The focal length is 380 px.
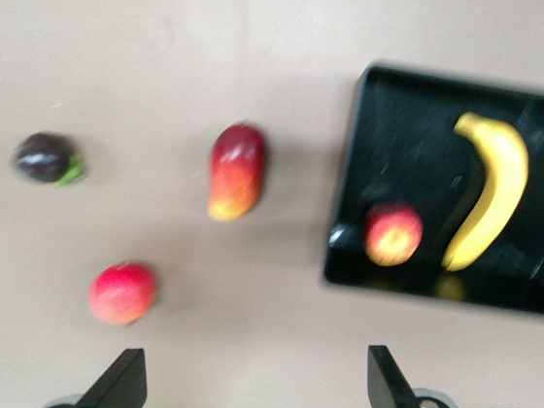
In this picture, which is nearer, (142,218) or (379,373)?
(379,373)

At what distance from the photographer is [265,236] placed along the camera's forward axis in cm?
51.9

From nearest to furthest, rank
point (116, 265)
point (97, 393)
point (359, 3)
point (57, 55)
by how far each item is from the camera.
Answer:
1. point (97, 393)
2. point (359, 3)
3. point (57, 55)
4. point (116, 265)

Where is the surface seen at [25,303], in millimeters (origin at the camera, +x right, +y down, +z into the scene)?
(-380, 154, 583)

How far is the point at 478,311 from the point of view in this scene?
53.7cm

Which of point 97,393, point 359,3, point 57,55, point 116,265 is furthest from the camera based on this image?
point 116,265

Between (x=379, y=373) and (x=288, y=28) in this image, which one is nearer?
(x=379, y=373)

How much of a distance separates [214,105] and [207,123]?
2.4cm

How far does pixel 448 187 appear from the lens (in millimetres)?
482

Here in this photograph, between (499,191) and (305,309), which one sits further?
(305,309)

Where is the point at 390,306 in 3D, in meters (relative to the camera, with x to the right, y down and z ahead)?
(0.174, 0.151, 0.544)

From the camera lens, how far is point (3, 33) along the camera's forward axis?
1.499 ft

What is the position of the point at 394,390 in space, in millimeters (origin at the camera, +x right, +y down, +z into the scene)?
(38, 58, 114)

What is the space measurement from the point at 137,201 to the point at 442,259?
1.401ft

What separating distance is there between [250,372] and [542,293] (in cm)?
43.5

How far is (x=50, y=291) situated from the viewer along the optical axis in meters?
0.57

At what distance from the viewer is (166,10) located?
43.5cm

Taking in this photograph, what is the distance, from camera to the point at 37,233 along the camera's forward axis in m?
0.54

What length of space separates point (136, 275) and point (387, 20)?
0.44 metres

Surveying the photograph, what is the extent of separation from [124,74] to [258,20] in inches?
6.82

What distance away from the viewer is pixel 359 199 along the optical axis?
0.49m

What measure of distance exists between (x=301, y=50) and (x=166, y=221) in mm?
282

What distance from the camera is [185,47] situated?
44.7 cm
